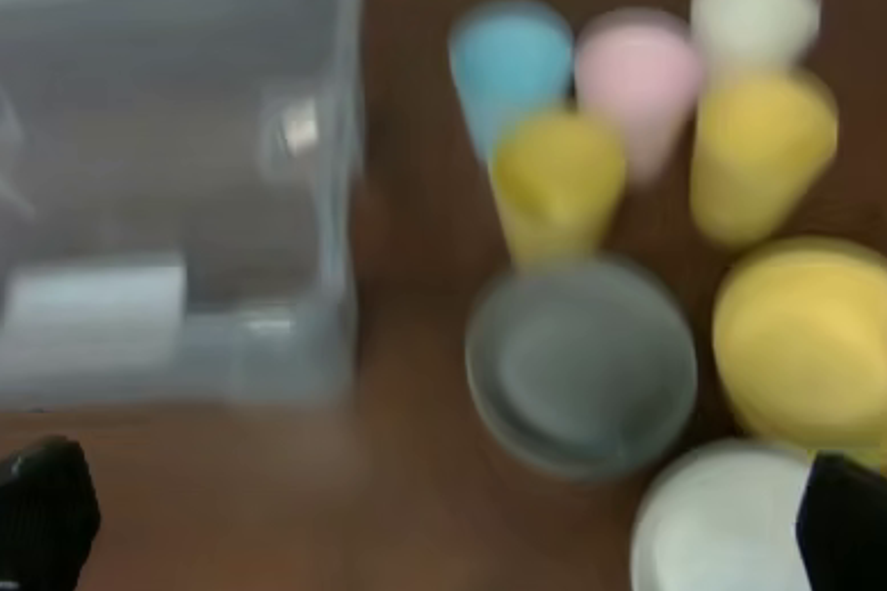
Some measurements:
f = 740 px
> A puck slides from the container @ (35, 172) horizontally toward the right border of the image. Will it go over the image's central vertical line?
Yes
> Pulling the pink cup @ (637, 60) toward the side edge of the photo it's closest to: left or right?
Right
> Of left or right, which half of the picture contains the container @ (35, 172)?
Left
